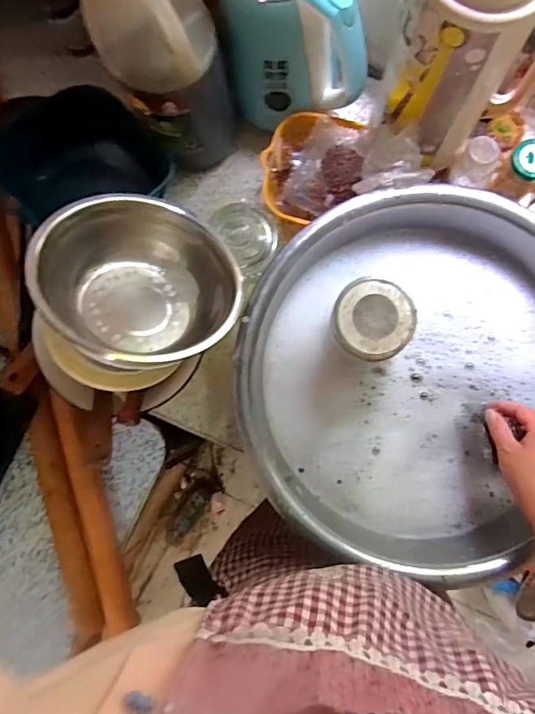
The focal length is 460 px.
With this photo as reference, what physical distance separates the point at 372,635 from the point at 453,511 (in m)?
0.29

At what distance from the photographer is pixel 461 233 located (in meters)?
0.53

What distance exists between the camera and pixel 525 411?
46.0cm

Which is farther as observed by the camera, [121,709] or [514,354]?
[514,354]

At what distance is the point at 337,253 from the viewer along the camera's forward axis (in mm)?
532

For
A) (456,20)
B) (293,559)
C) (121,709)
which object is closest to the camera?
(121,709)

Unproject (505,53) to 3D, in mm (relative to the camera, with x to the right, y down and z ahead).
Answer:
(222, -282, 402)

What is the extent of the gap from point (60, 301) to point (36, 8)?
0.53 meters

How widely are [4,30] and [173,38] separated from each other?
422 mm

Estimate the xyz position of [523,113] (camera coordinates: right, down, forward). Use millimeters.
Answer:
(323, -306, 544)

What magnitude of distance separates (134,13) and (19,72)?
37.5 centimetres

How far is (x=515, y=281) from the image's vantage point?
20.88 inches

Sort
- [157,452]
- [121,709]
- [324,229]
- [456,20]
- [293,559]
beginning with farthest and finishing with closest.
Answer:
[157,452] → [293,559] → [324,229] → [456,20] → [121,709]

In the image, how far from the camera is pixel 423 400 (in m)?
0.54

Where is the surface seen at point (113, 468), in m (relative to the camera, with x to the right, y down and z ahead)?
(-0.193, 0.142, 0.619)

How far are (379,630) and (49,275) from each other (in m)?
0.40

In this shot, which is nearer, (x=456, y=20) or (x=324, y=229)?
(x=456, y=20)

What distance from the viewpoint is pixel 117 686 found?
9.29 inches

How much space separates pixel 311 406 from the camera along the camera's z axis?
542mm

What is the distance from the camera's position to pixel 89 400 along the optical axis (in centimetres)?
54.9

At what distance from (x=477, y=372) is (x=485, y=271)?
0.404 feet

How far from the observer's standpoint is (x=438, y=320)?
0.54m

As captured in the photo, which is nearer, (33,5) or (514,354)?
(514,354)
